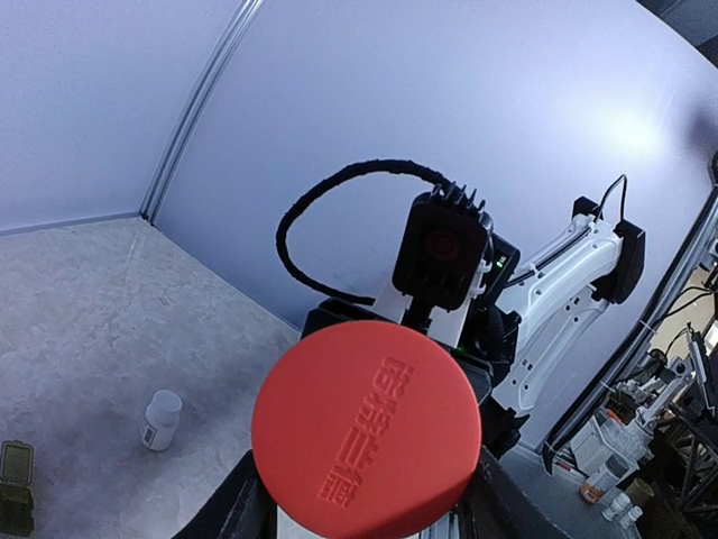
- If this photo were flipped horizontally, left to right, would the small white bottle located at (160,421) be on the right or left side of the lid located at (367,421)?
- right
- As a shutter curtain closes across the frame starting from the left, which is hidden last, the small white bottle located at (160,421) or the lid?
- the lid
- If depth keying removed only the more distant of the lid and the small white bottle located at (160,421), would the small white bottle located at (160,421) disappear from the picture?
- yes
